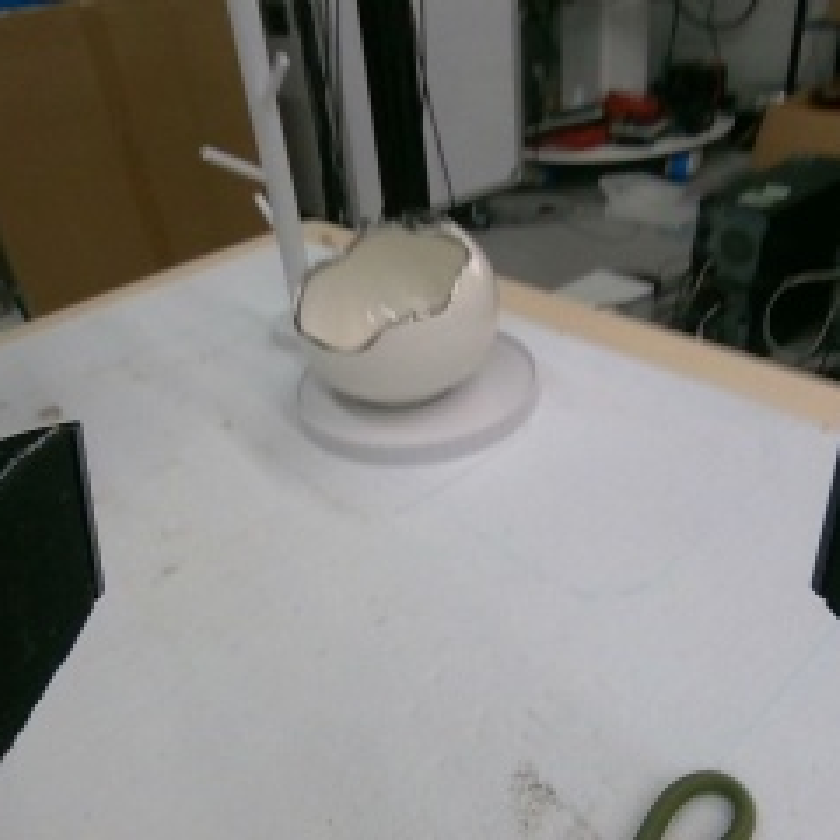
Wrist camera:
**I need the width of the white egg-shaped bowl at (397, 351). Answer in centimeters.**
I'd say 13.3 cm.

